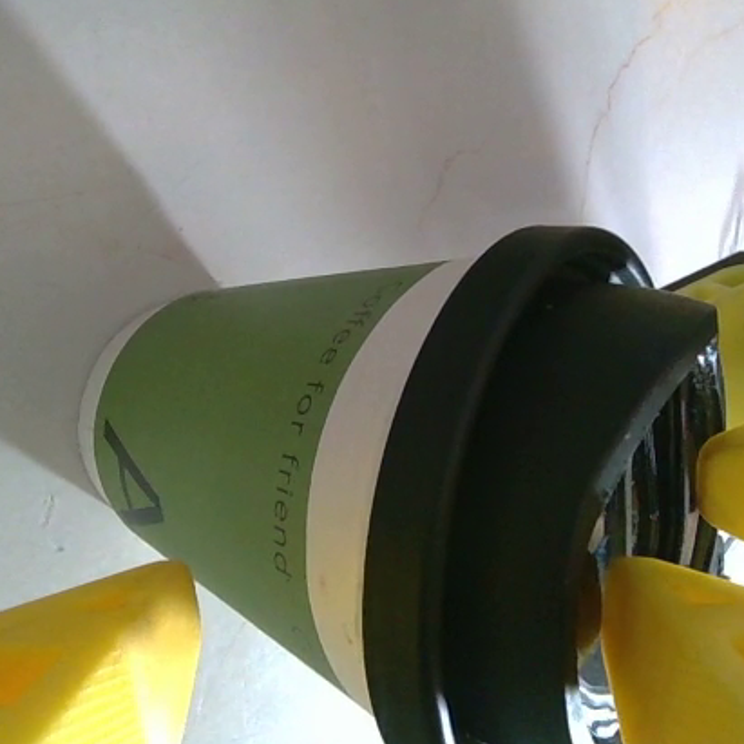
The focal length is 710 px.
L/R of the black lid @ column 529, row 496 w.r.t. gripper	Right.
